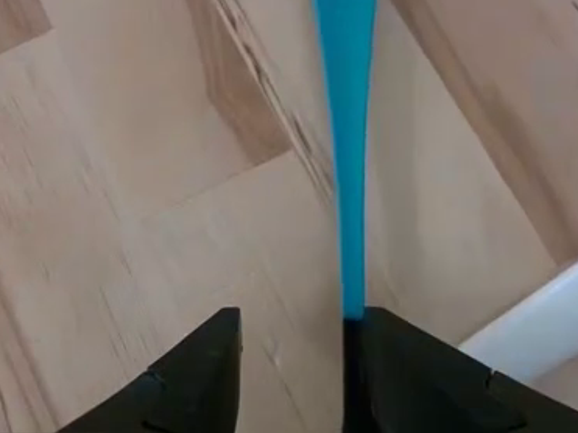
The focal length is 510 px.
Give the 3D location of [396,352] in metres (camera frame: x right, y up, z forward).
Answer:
(0.018, -0.023, 0.086)

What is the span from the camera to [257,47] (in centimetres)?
12.7

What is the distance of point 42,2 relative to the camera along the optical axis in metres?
0.130

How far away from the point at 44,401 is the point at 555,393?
0.112 metres

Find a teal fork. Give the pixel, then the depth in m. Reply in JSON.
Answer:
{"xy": [349, 162], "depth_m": 0.117}

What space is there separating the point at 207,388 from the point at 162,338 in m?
0.047

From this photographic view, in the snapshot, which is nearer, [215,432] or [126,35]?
[215,432]

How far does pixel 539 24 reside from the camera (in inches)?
5.09

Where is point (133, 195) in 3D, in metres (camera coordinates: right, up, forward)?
(-0.037, 0.005, 0.118)

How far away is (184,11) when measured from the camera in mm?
129

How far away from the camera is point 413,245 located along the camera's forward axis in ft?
0.381

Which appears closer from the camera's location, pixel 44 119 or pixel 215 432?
pixel 215 432

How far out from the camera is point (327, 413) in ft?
0.352

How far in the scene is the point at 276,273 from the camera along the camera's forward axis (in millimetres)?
114

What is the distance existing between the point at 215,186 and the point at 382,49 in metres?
0.053

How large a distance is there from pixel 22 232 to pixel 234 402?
67mm

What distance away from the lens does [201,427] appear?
0.061 m
